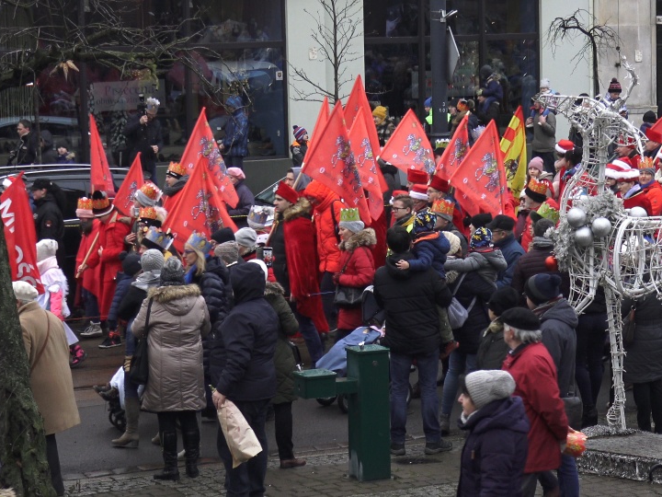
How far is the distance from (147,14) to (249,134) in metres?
3.08

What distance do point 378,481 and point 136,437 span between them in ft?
6.95

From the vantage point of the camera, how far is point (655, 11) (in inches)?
1081

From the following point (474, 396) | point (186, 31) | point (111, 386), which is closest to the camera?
point (474, 396)

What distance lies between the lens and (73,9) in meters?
22.1

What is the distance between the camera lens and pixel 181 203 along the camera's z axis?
12183 mm

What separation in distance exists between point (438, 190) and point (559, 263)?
341 centimetres

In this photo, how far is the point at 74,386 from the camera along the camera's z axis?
11.6 meters

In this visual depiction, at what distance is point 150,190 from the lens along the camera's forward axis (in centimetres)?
1321

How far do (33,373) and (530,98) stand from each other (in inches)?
772

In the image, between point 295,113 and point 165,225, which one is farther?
point 295,113

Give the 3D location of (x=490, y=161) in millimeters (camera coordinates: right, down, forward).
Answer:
(1659, -903, 12897)

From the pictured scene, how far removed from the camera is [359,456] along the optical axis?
28.6 feet

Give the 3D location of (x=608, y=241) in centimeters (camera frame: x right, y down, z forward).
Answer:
(194, -5, 868)

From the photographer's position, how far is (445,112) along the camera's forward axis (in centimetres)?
1600

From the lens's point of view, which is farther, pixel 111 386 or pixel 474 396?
pixel 111 386

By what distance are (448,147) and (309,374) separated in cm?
534

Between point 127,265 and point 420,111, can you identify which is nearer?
point 127,265

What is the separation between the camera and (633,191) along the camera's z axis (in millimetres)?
12640

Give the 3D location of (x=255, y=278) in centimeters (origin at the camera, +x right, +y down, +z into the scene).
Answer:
(-49, 20, 813)

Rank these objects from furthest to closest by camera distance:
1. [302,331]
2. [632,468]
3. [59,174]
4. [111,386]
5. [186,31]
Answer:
[186,31] > [59,174] > [302,331] > [111,386] > [632,468]

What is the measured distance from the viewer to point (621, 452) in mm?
8677

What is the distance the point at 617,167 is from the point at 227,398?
563cm
